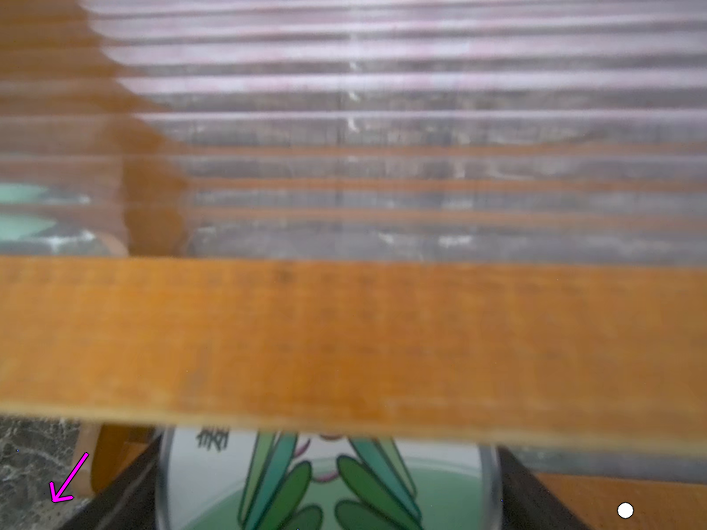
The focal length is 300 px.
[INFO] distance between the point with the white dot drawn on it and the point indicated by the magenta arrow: 0.290 metres
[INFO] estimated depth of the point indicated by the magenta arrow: 0.151 metres
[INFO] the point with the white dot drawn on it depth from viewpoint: 0.144 metres
